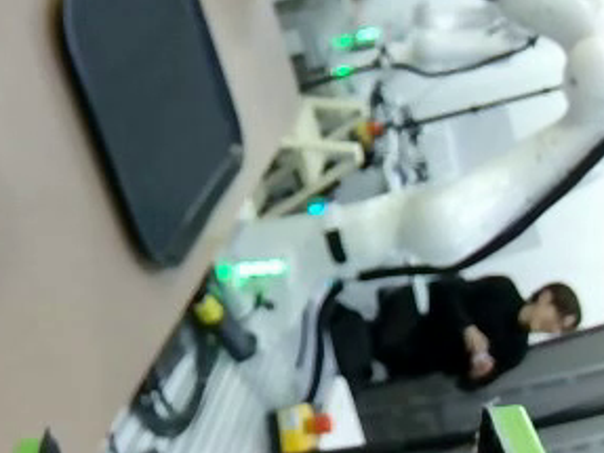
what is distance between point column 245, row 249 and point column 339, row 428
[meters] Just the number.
0.42

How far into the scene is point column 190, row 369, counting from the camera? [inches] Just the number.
40

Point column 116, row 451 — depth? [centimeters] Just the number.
81

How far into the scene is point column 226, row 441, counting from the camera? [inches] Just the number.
43

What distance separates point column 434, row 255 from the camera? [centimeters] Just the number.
115

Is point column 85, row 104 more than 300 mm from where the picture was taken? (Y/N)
Y

